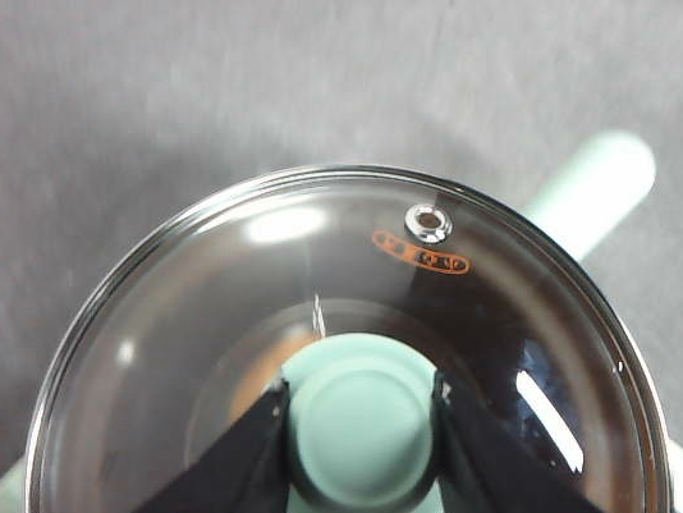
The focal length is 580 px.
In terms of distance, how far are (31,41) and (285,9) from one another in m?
0.157

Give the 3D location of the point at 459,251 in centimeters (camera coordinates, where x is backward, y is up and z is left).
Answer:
(-17.9, 0.2, -3.7)

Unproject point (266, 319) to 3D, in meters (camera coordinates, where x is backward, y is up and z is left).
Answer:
(-0.179, -0.019, 0.023)

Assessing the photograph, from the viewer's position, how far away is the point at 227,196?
0.174m

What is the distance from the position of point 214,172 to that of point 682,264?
0.279 m

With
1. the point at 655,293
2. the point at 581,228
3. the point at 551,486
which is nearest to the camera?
the point at 551,486

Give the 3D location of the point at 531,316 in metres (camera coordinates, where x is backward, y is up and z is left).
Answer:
(-0.173, -0.018, -0.057)

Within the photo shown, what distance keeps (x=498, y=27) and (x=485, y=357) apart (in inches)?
11.44

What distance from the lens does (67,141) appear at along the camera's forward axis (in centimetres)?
34.0

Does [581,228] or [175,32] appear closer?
[581,228]

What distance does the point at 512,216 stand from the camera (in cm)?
17.9

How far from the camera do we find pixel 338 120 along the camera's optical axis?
357 millimetres

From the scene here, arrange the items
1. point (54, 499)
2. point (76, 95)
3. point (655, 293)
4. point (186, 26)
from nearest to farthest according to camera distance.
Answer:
point (54, 499)
point (655, 293)
point (76, 95)
point (186, 26)

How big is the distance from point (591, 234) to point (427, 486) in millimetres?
142

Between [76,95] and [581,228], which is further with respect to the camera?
[76,95]

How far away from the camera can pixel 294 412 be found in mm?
111

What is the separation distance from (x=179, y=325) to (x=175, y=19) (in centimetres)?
27.5

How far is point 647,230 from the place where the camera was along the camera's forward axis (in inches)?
13.51

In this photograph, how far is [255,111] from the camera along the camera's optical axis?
0.355m

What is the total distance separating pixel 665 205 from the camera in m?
0.350

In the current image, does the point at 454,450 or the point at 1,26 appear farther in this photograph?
the point at 1,26

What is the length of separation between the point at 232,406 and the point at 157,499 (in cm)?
9.4

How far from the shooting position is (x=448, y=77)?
37.3 centimetres
